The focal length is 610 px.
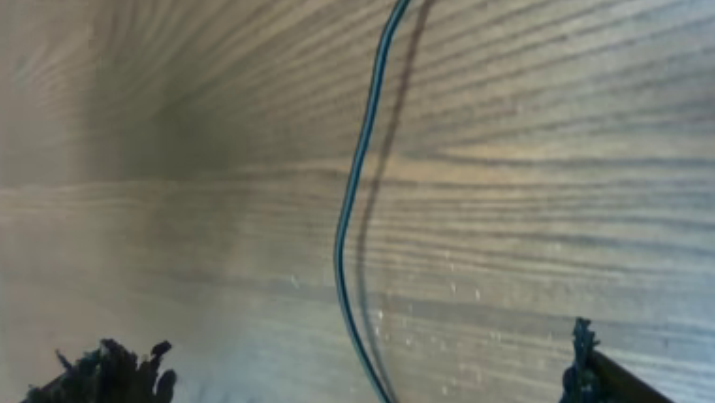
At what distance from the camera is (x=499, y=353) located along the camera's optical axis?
0.28 m

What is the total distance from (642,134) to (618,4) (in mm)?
46

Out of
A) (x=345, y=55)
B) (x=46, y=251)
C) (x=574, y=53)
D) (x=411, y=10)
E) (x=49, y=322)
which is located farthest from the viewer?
(x=49, y=322)

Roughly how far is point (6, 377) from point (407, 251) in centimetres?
77.9

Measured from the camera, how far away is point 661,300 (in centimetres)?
22.3

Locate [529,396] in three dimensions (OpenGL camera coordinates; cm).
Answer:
(7.6, -8.5, -27.5)

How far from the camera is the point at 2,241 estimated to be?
2.397ft

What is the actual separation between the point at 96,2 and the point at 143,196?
146mm

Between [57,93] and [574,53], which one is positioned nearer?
[574,53]

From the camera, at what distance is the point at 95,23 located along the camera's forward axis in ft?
1.45

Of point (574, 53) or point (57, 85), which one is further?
point (57, 85)

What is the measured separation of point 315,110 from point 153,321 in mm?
284

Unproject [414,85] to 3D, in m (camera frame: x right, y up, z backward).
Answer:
(0.026, 0.051, -0.268)

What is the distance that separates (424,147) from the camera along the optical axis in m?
0.27

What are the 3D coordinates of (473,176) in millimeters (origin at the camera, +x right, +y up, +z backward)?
(50, 11, -262)

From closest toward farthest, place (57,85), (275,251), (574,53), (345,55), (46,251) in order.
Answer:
(574,53), (345,55), (275,251), (57,85), (46,251)

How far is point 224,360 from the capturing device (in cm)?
44.7

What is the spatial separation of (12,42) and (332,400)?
441 mm

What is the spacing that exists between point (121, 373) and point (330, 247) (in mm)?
252

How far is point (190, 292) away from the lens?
45.5 cm

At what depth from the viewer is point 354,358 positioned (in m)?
0.35

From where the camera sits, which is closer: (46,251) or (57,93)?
(57,93)

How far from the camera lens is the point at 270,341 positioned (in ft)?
1.31
